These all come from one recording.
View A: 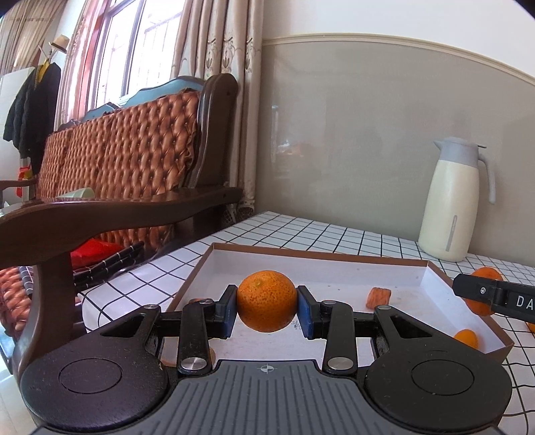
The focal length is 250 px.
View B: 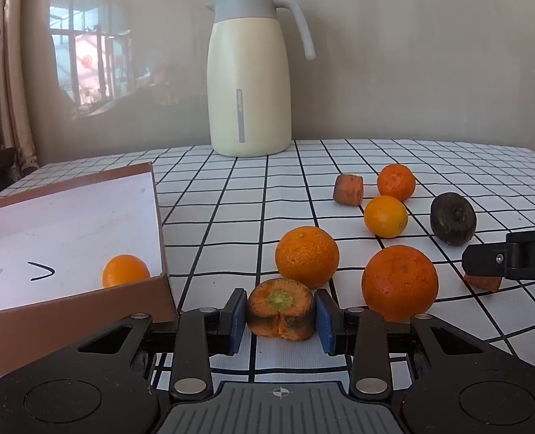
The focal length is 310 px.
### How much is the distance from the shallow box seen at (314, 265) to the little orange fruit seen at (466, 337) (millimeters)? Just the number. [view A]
222

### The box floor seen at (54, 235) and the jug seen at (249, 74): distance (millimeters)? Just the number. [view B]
329

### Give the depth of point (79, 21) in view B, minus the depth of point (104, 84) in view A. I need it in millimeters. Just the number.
-881

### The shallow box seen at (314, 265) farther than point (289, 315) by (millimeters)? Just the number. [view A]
209

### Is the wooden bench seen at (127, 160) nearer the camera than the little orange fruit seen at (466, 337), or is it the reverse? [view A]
little orange fruit

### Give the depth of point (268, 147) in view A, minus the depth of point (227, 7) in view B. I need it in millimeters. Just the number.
344

